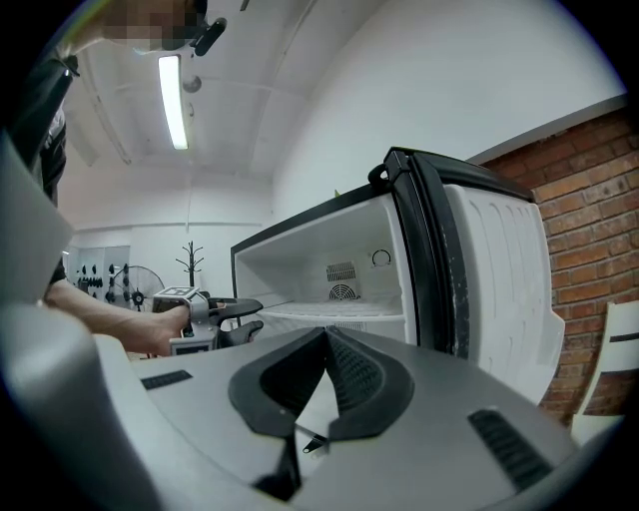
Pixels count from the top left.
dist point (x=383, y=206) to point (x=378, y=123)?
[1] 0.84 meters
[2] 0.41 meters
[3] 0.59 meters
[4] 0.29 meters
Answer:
1
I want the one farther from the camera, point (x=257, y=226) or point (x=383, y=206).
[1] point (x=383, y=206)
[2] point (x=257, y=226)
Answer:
2
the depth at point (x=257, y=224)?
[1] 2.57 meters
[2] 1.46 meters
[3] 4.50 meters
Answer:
1
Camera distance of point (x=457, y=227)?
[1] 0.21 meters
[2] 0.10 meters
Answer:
2
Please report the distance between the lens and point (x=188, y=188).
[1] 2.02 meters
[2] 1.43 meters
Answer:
1
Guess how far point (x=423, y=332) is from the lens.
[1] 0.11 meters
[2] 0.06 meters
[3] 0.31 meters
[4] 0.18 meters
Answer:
1
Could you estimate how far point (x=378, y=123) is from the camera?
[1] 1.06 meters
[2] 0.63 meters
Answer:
2
